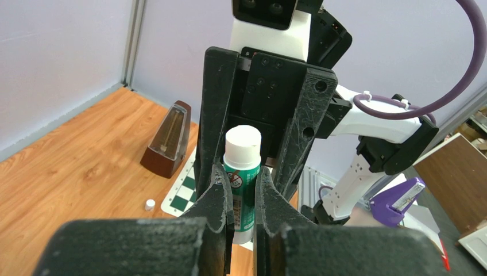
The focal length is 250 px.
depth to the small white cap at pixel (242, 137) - 0.12 metres
